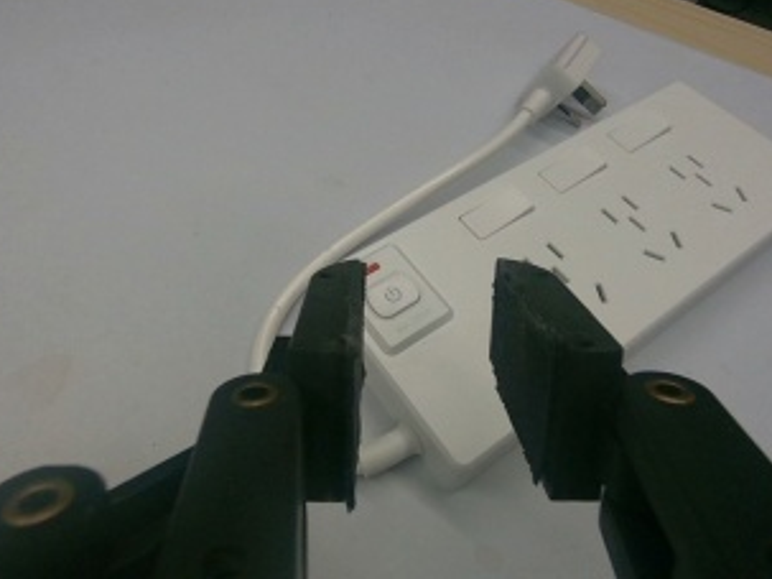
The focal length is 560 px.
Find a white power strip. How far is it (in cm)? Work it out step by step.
Pixel: (650, 202)
Edge pixels: (508, 173), (641, 340)
Size in pixels = √((641 - 508)² + (340 - 173)²) = 213 px
True size ≈ 8.5 cm
Depth = focal length × true size / size in pixels = 560 × 8.5 / 213 = 22.3 cm
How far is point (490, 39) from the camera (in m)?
0.332
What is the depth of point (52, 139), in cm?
27.3
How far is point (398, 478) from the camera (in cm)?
18.6
